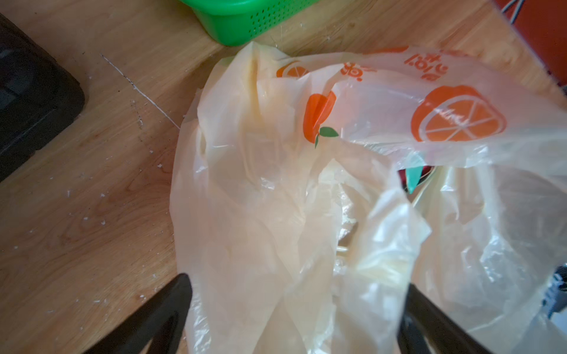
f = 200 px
Prompt: What left/right and up/down correction puts the big orange @ (455, 114) dead ahead of the jaws?
[a] left by 12.3 cm, up by 5.7 cm
[b] left by 12.3 cm, down by 5.7 cm
[c] right by 12.3 cm, up by 5.7 cm
[d] right by 12.3 cm, down by 5.7 cm
Response: c

Prompt: What's the distance to the big orange @ (455, 114) from the camera position?
[a] 6.9 cm
[b] 29.7 cm
[c] 14.4 cm
Response: c

